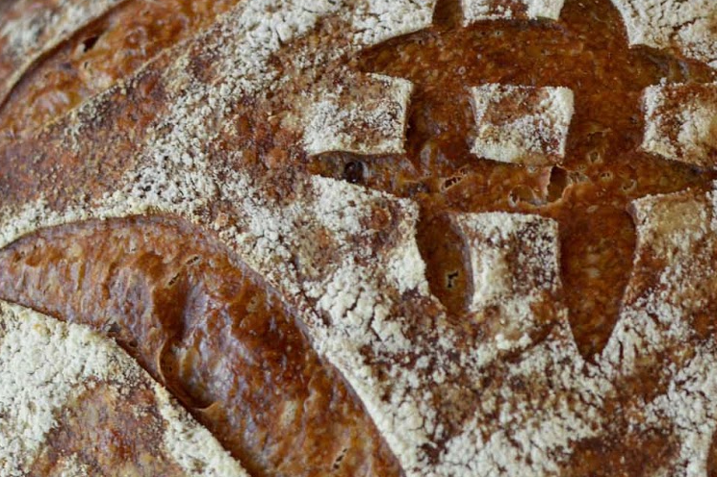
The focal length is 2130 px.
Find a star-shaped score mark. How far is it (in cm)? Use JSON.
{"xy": [538, 174], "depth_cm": 35.1}
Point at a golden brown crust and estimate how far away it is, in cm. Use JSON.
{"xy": [523, 367], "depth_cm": 34.1}
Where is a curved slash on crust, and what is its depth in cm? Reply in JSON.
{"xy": [237, 386], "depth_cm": 34.7}
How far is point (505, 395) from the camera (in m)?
0.34
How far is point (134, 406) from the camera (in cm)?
34.9
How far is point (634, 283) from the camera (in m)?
0.34
